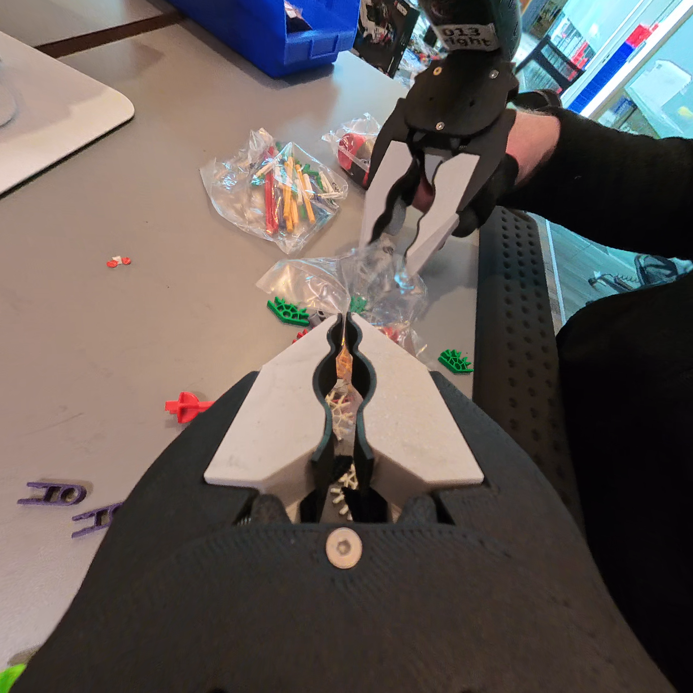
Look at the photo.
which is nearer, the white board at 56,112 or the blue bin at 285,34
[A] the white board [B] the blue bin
A
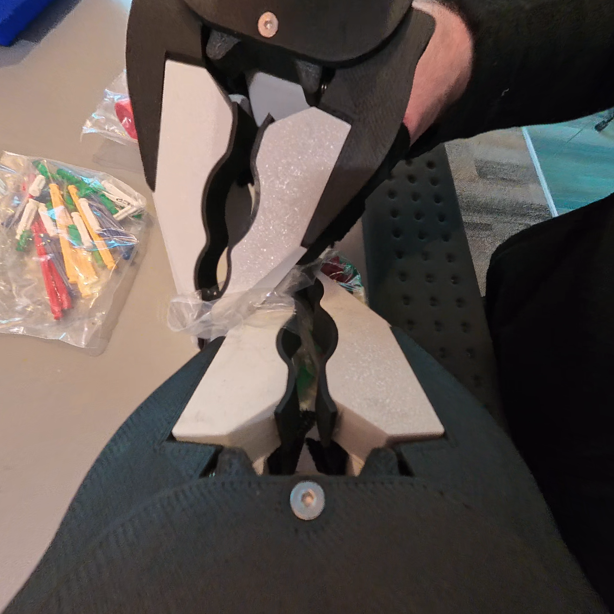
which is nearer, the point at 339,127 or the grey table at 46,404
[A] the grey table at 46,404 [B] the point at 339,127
B
